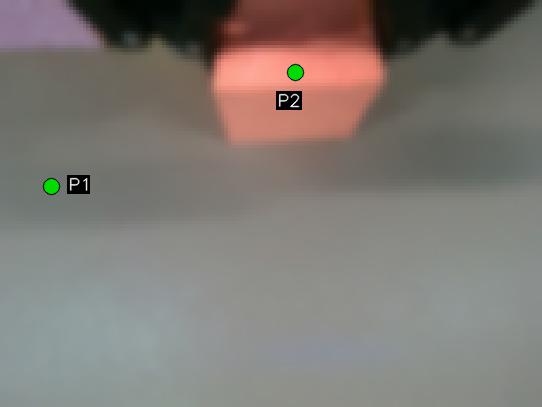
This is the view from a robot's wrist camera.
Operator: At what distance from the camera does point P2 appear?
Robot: ~11.6 centimetres
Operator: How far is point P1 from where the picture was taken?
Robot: ~16.6 centimetres
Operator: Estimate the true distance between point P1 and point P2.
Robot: ~13.6 centimetres
